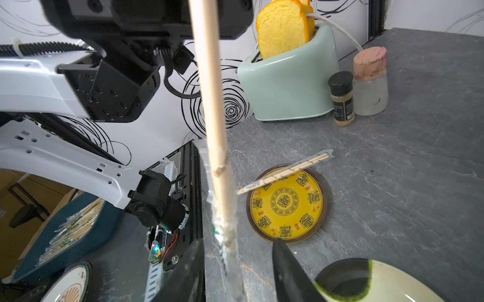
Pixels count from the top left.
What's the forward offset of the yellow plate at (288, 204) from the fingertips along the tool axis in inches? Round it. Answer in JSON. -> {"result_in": 7}
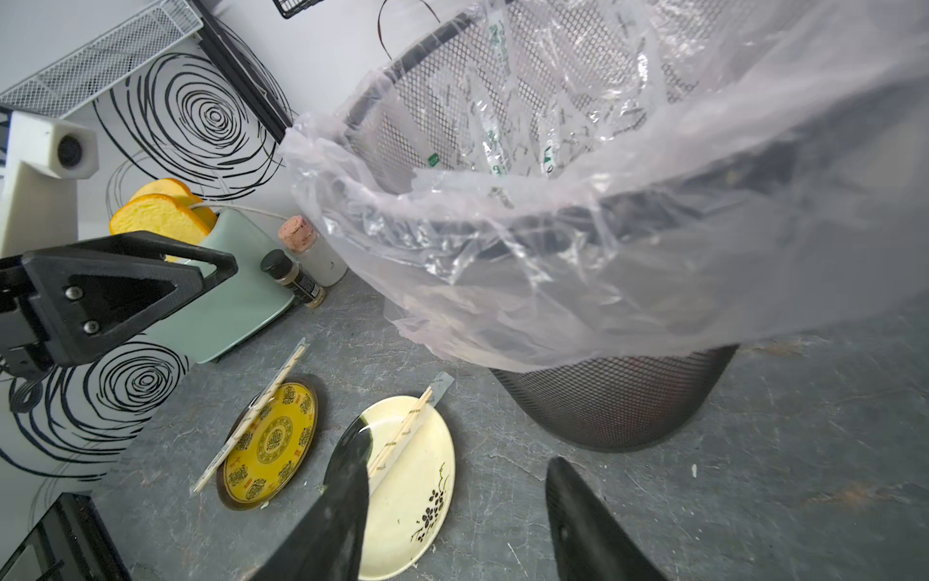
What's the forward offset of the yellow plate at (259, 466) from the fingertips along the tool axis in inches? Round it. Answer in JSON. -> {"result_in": 8}
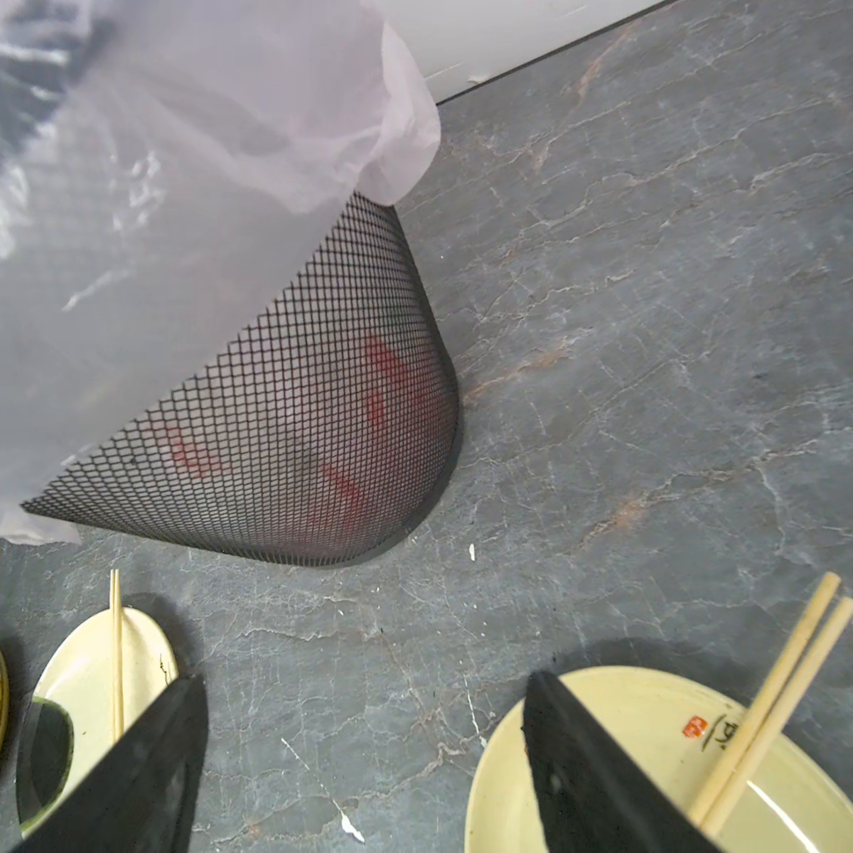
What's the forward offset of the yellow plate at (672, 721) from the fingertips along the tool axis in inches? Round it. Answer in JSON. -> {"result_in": 3}
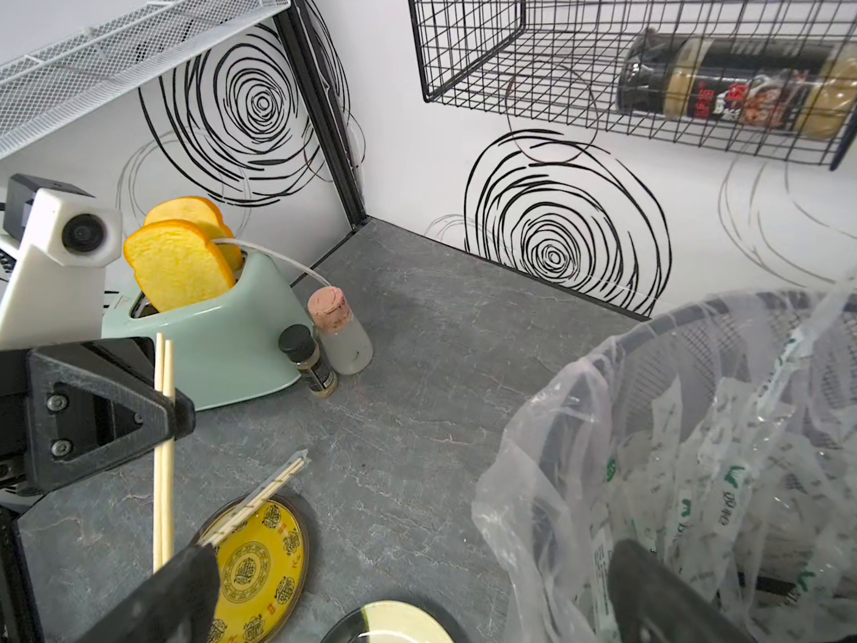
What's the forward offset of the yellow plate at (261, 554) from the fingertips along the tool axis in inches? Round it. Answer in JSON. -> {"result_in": 9}
